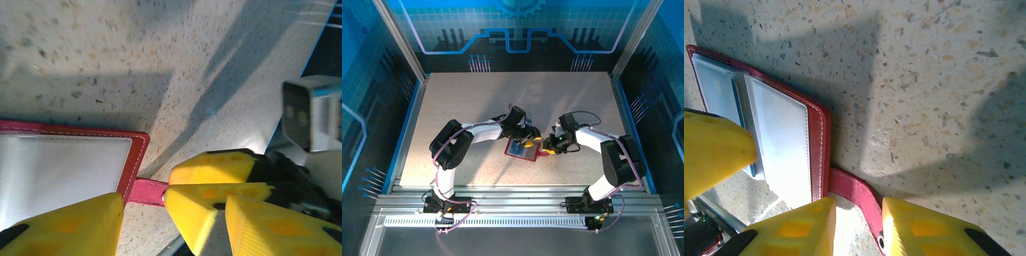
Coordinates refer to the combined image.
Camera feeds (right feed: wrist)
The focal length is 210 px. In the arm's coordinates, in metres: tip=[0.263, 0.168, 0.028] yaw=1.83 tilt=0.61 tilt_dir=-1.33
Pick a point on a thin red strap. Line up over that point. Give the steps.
Thin red strap: pixel (856, 193)
Where the gripper would land: (881, 182)
Offset right in the picture: about -0.015 m
Offset up in the picture: about -0.014 m
Picture right, in the arm's axes = (cos(yaw), sin(yaw)) = (cos(1.83), sin(1.83)) = (-0.256, 0.967)
Picture up, in the arm's axes = (-sin(yaw), cos(yaw)) = (-0.967, -0.256)
Move = offset right * picture right + offset up * picture up = -0.015 * (-0.256, 0.967) + (-0.014) * (-0.967, -0.256) = (0.017, -0.011) m
Goal = tip + move = (0.263, 0.168) + (0.017, -0.011) = (0.280, 0.157) m
Distance to move = sqrt(0.017^2 + (-0.011)^2) = 0.02025 m
Lined up before the move (within 0.02 m)? 0.02025 >= 0.02, so no
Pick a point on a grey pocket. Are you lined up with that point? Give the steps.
Grey pocket: pixel (785, 149)
Where the gripper would land: (881, 182)
Offset right in the picture: about -0.062 m
Offset up in the picture: about 0.005 m
Picture right, in the arm's axes = (cos(yaw), sin(yaw)) = (cos(1.83), sin(1.83)) = (-0.256, 0.967)
Picture up, in the arm's axes = (-sin(yaw), cos(yaw)) = (-0.967, -0.256)
Move = offset right * picture right + offset up * picture up = -0.062 * (-0.256, 0.967) + 0.005 * (-0.967, -0.256) = (0.011, -0.061) m
Goal = tip + move = (0.263, 0.168) + (0.011, -0.061) = (0.274, 0.107) m
Distance to move = sqrt(0.011^2 + (-0.061)^2) = 0.062 m
Lined up (within 0.02 m)? 0.062 >= 0.02, so no
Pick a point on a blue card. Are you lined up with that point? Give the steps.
Blue card: pixel (715, 88)
Where the gripper would land: (881, 182)
Offset right in the picture: about -0.132 m
Offset up in the picture: about 0.035 m
Picture right, in the arm's axes = (cos(yaw), sin(yaw)) = (cos(1.83), sin(1.83)) = (-0.256, 0.967)
Picture up, in the arm's axes = (-sin(yaw), cos(yaw)) = (-0.967, -0.256)
Move = offset right * picture right + offset up * picture up = -0.132 * (-0.256, 0.967) + 0.035 * (-0.967, -0.256) = (0.000, -0.137) m
Goal = tip + move = (0.263, 0.168) + (0.000, -0.137) = (0.263, 0.031) m
Distance to move = sqrt(0.000^2 + (-0.137)^2) = 0.137 m
Lined up (within 0.02 m)? 0.137 >= 0.02, so no
